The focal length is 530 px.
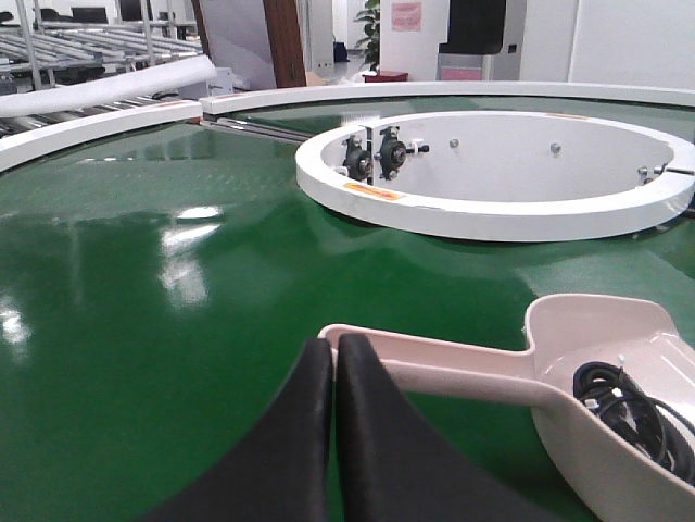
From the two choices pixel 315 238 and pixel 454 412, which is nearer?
pixel 454 412

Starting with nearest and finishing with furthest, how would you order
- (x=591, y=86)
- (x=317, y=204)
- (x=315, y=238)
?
(x=315, y=238) < (x=317, y=204) < (x=591, y=86)

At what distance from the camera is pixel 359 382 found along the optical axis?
0.309ft

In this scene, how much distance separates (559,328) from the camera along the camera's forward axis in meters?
0.38

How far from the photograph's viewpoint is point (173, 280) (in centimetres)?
53.2

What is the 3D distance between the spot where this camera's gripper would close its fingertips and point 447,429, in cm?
24.2

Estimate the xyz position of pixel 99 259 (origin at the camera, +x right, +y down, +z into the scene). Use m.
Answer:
(-0.249, 0.021, 0.581)

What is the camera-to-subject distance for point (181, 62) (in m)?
1.78

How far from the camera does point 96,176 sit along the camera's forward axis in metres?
0.88

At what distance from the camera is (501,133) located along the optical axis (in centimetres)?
110.0

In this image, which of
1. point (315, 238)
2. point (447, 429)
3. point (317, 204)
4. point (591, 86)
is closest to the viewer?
point (447, 429)

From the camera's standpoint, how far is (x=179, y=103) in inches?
51.91

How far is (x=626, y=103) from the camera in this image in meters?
1.43

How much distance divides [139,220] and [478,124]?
2.367 ft

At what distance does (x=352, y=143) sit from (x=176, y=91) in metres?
1.01

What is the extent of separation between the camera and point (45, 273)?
55.3 cm

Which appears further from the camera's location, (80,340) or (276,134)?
(276,134)

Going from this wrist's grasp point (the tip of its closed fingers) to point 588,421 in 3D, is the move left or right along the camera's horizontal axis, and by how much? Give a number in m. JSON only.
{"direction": "right", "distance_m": 0.120}

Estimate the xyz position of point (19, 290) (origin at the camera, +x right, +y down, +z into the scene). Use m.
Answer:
(-0.299, 0.049, 0.520)

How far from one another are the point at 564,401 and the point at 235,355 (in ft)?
0.79

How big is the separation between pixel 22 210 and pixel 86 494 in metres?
0.55

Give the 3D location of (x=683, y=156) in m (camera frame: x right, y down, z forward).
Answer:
(0.495, -0.117, 0.757)

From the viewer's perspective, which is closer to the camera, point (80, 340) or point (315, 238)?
point (80, 340)

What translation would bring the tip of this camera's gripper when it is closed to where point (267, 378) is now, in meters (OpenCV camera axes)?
(-0.046, 0.070, 0.265)

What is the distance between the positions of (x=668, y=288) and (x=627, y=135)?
1.751ft

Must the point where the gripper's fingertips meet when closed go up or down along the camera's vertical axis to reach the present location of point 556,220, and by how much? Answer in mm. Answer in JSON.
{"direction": "up", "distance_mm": 50}

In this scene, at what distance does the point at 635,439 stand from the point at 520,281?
0.23m
